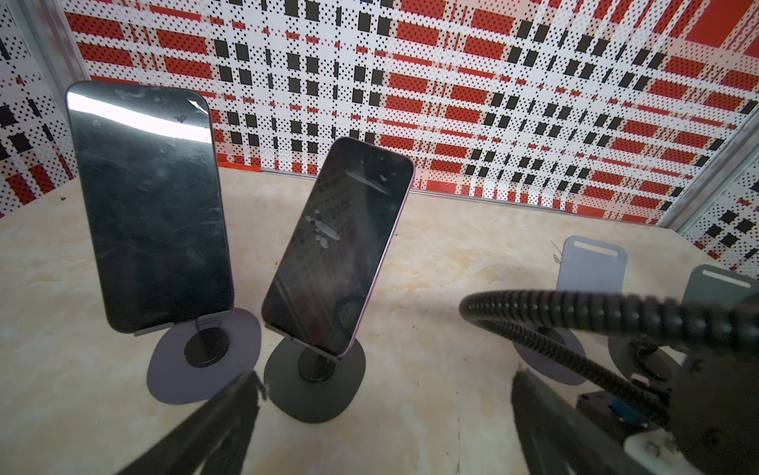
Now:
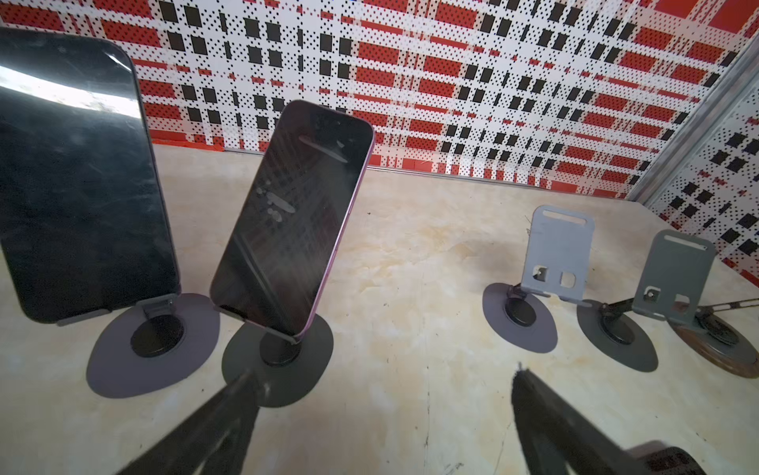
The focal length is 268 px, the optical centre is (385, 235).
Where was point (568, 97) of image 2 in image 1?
[595, 124]
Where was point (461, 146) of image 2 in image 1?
[486, 169]
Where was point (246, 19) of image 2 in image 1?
[288, 54]
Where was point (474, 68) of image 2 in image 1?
[501, 96]
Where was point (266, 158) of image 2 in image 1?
[315, 190]
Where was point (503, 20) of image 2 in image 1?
[530, 52]
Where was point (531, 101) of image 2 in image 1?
[557, 127]
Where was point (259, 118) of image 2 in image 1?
[294, 141]
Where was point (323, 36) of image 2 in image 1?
[357, 68]
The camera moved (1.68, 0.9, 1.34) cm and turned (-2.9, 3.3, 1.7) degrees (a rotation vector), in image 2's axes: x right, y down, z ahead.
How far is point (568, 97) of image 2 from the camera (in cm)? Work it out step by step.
Match in image 1: (595, 124)
Lens distortion: small, but non-square pixels can throw off triangulation
Depth by eye ≈ 52.7 cm
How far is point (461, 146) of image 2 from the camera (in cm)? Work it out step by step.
Match in image 1: (486, 169)
Lens distortion: small
With the camera's turn undone = (486, 169) rotated by (2.9, -3.3, -1.7) degrees = (468, 153)
Parallax in x = 468 - 461 = 7 px, too small to triangulate
Depth by eye ≈ 57.3 cm
